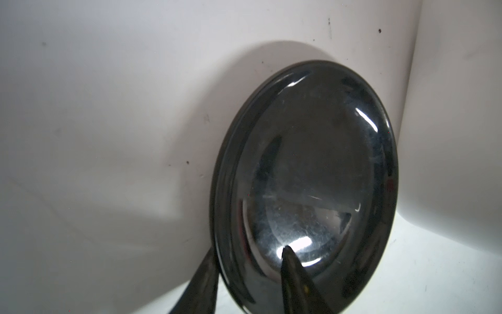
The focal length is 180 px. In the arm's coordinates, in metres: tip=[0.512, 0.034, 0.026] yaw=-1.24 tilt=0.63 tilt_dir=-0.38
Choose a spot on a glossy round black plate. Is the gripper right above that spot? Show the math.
Glossy round black plate: at (304, 189)
Spot straight below the gripper: (248, 255)
Gap right in the image: about 0.037 m
Gap up in the image: about 0.031 m
Image right, in the arm's axes = (cos(yaw), sin(yaw)) = (cos(-1.24), sin(-1.24)) = (0.325, -0.946)
Image up, in the arm's axes = (-sin(yaw), cos(yaw)) = (0.946, 0.325)
Move = gap right * image right + gap up * image up = 0.037 * (0.325, -0.946) + 0.031 * (0.946, 0.325) = (0.041, -0.025) m
Goal = tip + move = (0.512, 0.034) + (0.041, -0.025) = (0.553, 0.009) m
Distance to move = sqrt(0.041^2 + (-0.025)^2) = 0.048 m
Lined up (within 0.02 m)? 0.048 >= 0.02, so no
